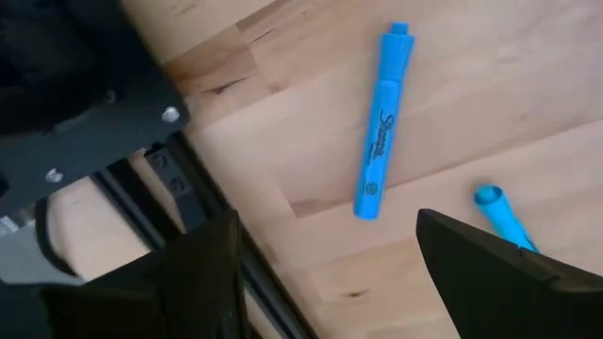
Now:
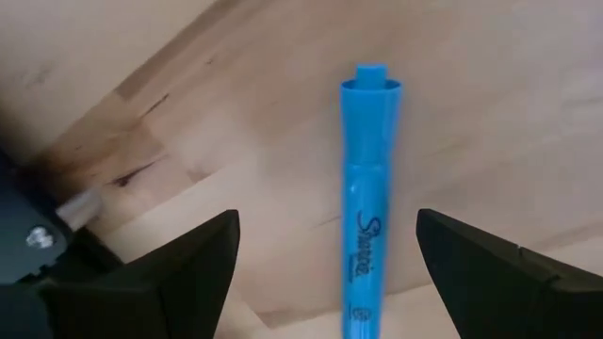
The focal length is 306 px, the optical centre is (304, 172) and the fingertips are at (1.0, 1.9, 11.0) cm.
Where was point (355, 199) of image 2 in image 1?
[380, 103]
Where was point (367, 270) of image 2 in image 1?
[381, 153]
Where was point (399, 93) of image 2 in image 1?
[415, 40]
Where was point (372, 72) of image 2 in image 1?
[401, 26]
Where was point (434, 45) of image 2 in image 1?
[434, 18]
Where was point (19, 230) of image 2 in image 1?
[159, 106]
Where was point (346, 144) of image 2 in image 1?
[376, 71]
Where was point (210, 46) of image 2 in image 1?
[306, 2]
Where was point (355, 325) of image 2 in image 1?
[366, 197]
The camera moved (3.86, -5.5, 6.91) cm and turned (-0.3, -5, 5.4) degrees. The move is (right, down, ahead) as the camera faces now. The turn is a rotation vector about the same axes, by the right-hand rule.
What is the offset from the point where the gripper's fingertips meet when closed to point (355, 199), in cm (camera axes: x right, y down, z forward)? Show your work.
Same point in image 1: (380, 103)
Lens distortion: small
Without the rotation = (380, 103) rotated by (0.3, 5, -5.4) degrees = (402, 91)
Parallax in y = 91 - 199 = -108 px
Pixels from centre = 91 - 172 = -81 px
Depth = (focal length × move down - pixels from centre × move ahead) / parallax = (306 × (-5.5) - (-81) × 6.91) / (-108) = (-1683 - (-559.71)) / (-108) = -1123.29 / (-108) = 10.4 cm
Right of the camera = (x - centre x) × depth / focal length = (355 - 304) × 10.4 / 306 = 1.7 cm
Down from the camera = (y - centre y) × depth / focal length = (199 - 172) × 10.4 / 306 = 0.9 cm
Offset = (right, down, depth) - fingertips = (1.7, 0.9, 10.4) - (1.0, 1.9, 11.0) = (0.7, -1.0, -0.6) cm
Would the fingertips close on that exact spot? maybe
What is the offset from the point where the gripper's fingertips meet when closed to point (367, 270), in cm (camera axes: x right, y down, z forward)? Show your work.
Same point in image 1: (381, 153)
Lens distortion: small
Without the rotation = (381, 153) rotated by (0.3, 5, -5.4) degrees = (408, 142)
Parallax in y = 142 - 270 = -128 px
Pixels from centre = 142 - 172 = -30 px
Depth = (focal length × move down - pixels from centre × move ahead) / parallax = (306 × (-5.5) - (-30) × 6.91) / (-128) = (-1683 - (-207.3)) / (-128) = -1475.7 / (-128) = 11.5 cm
Right of the camera = (x - centre x) × depth / focal length = (367 - 304) × 11.5 / 306 = 2.4 cm
Down from the camera = (y - centre y) × depth / focal length = (270 - 172) × 11.5 / 306 = 3.7 cm
Offset = (right, down, depth) - fingertips = (2.4, 3.7, 11.5) - (1.0, 1.9, 11.0) = (1.4, 1.8, 0.5) cm
Would the fingertips close on that exact spot? no
